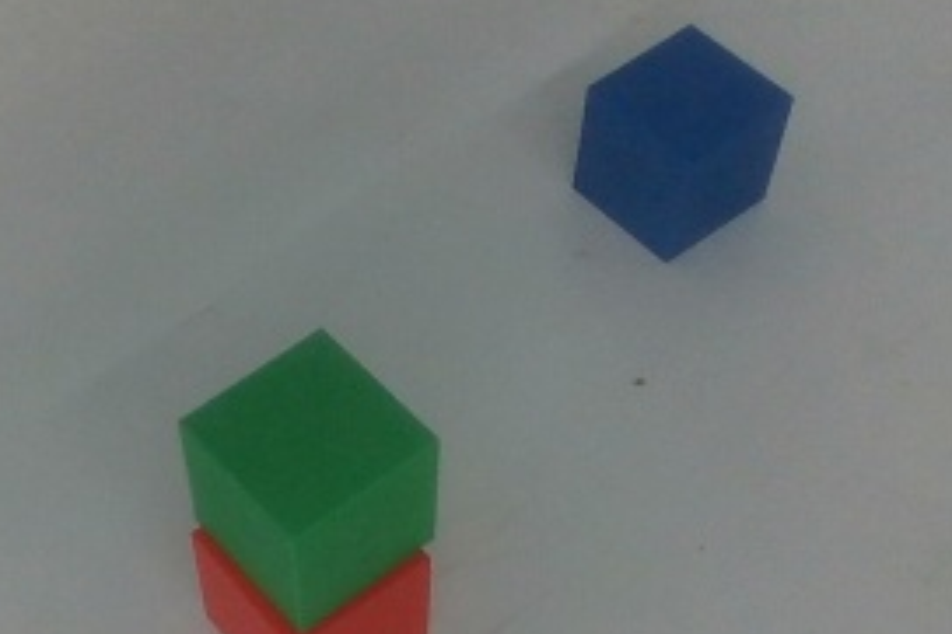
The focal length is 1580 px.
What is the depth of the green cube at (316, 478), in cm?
43.8
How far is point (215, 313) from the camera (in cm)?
59.1
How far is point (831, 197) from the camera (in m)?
0.595
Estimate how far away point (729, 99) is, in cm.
55.4
